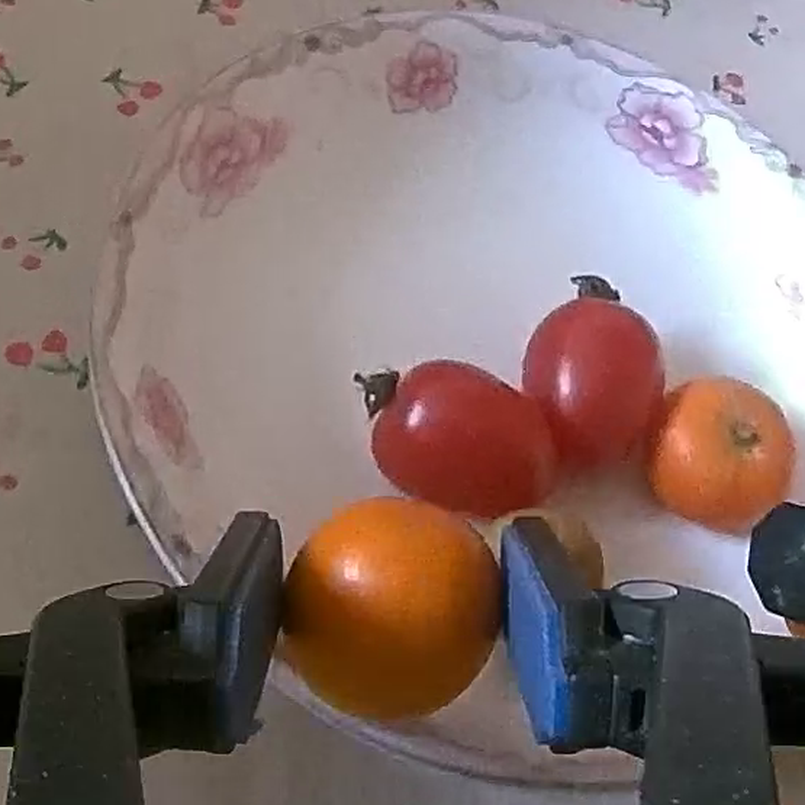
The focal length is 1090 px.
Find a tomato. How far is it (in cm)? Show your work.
Position in the image: (454, 435)
Edges: (372, 457), (546, 422)
Size in the image = √((546 − 372)² + (457 − 422)²) = 177 px
Physical size ≈ 3.5 cm
Distance = focal length × physical size ÷ size in the image = 1090 × 3.5 ÷ 177 = 21.6 cm
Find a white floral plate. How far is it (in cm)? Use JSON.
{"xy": [389, 186], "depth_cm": 26.2}
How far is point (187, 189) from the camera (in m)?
0.227
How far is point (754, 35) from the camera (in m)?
0.352
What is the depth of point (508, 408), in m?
0.209
